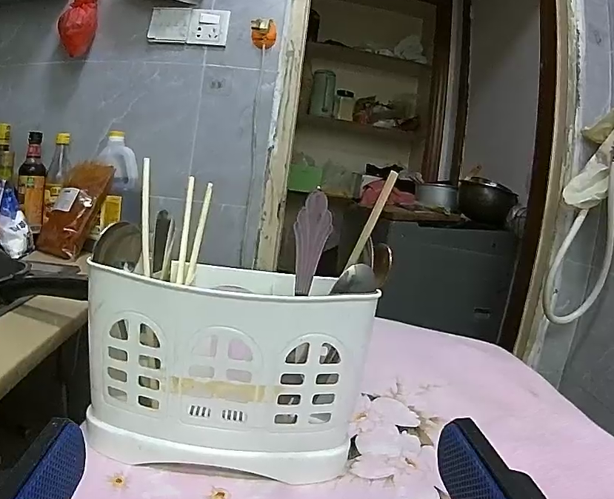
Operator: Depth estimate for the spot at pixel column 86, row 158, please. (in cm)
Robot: It's about 90 cm away.
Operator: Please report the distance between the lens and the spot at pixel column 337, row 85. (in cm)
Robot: Approximately 224 cm.
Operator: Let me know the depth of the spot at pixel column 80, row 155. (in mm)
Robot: 896 mm from the camera.
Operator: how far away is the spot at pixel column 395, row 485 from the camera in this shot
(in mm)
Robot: Roughly 276 mm.
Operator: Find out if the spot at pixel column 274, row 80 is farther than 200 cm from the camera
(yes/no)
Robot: No
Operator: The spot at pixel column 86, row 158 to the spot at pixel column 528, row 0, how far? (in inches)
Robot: Just about 64 in.
